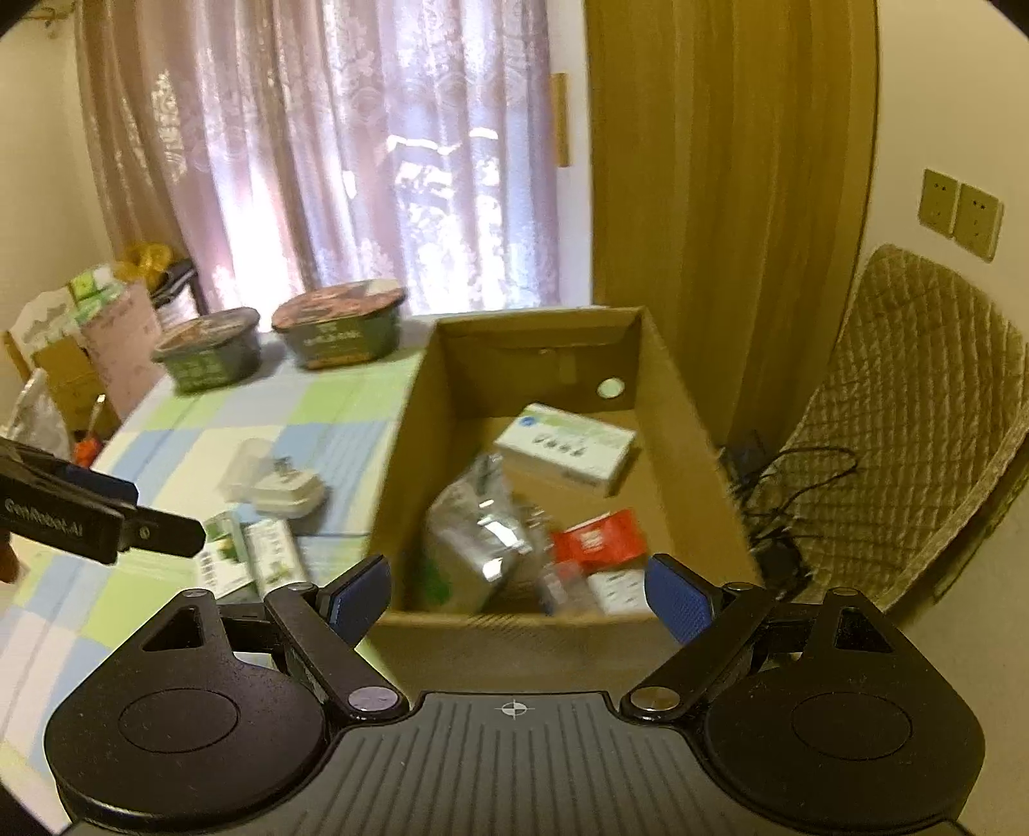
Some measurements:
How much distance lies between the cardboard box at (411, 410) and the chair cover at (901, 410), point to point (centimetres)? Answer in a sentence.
A string stretched from the cardboard box at (411, 410) to the chair cover at (901, 410) would measure 65.3 centimetres.
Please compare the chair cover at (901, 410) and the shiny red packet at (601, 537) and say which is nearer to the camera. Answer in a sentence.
For the chair cover at (901, 410) versus the shiny red packet at (601, 537), closer to the camera is the shiny red packet.
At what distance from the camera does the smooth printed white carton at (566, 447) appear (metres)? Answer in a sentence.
Along the camera's viewing axis, the smooth printed white carton at (566, 447) is 0.466 metres out.
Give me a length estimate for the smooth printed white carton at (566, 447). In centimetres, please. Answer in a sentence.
The overall length of the smooth printed white carton at (566, 447) works out to 13.0 centimetres.
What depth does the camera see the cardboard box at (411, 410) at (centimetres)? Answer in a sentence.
Seen from the camera, the cardboard box at (411, 410) lies at a depth of 37.5 centimetres.
